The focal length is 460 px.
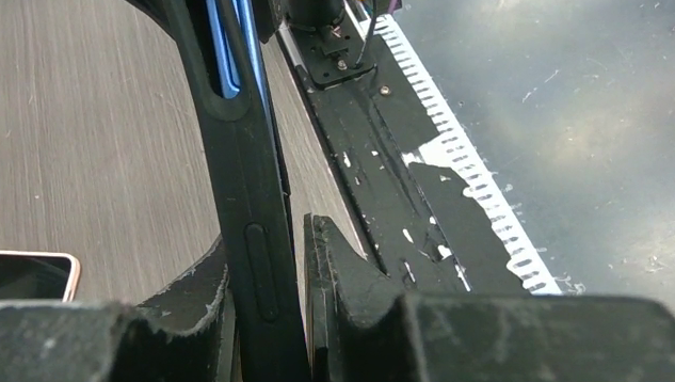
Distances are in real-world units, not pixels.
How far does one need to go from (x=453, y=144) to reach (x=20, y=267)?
1.402 feet

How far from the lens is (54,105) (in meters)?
0.491

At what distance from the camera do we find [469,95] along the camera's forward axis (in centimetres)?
48.5

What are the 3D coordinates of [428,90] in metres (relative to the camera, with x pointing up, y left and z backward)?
(0.106, -0.094, -0.490)

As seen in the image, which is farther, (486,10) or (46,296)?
(486,10)

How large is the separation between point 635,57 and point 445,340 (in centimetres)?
57.8

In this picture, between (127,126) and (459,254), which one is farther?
(127,126)

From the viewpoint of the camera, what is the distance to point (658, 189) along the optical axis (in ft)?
1.441

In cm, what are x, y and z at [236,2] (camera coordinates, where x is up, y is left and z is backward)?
(3.3, 1.8, -7.8)

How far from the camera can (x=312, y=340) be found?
0.293 feet

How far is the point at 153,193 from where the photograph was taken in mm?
444

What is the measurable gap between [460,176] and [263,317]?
0.389 metres

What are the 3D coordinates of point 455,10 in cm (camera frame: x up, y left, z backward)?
(20.9, -13.6, -53.5)

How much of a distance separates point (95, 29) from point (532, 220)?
53.7 cm

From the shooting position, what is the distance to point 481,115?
475 mm

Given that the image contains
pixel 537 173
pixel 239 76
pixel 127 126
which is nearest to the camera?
pixel 239 76

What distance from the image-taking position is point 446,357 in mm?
34

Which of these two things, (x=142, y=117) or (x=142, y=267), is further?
(x=142, y=117)

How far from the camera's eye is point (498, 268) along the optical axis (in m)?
0.409

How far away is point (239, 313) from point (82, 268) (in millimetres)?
409

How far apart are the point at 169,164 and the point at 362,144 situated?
0.198 meters

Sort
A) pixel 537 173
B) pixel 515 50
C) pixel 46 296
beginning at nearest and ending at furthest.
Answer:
pixel 46 296 < pixel 537 173 < pixel 515 50

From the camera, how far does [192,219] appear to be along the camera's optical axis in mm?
433
